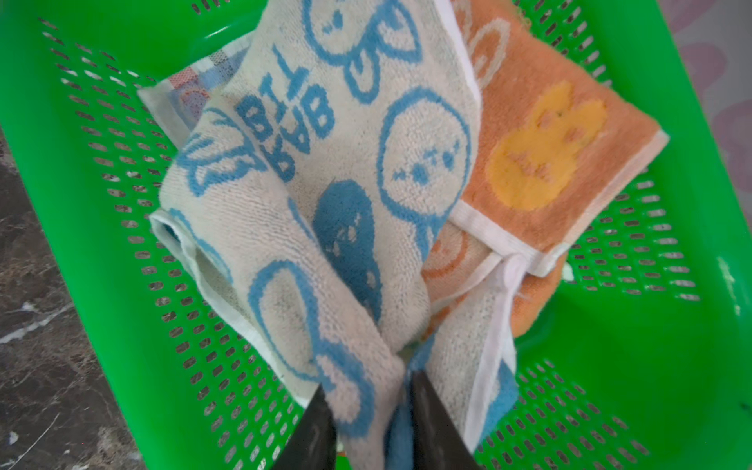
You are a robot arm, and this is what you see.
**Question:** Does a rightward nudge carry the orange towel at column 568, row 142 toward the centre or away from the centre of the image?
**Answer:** Away from the centre.

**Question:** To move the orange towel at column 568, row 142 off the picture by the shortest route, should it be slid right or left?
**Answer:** Right.

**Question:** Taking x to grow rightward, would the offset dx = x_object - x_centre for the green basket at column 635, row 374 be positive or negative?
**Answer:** Positive.

